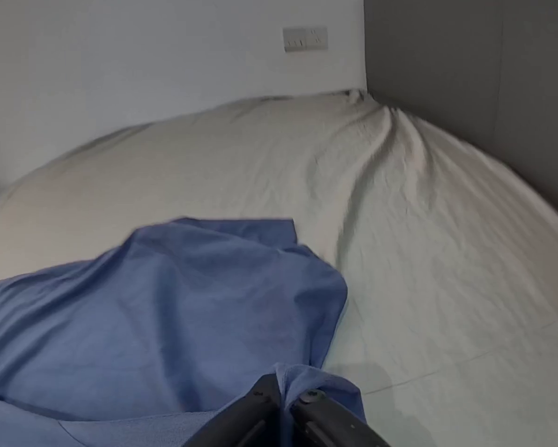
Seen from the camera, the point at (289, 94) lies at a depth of 106.7 cm.
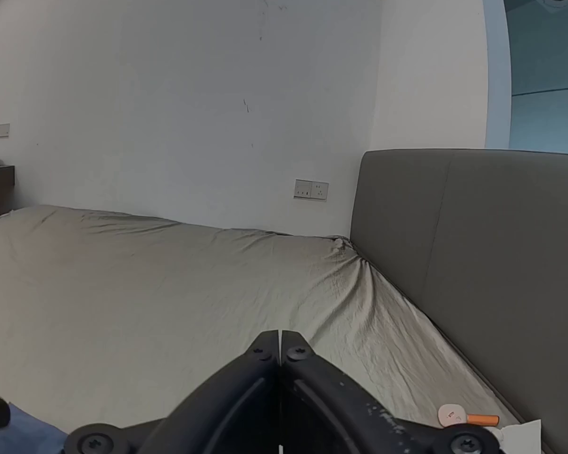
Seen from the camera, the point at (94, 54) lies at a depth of 108.7 cm.
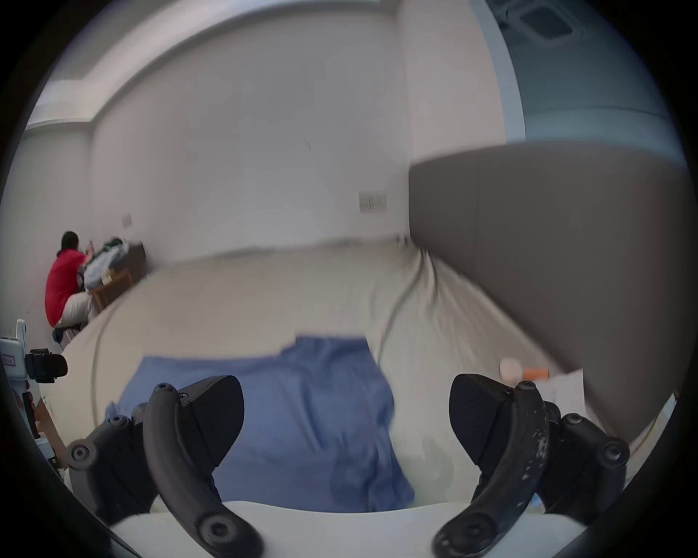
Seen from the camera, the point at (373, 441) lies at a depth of 25.7 cm.
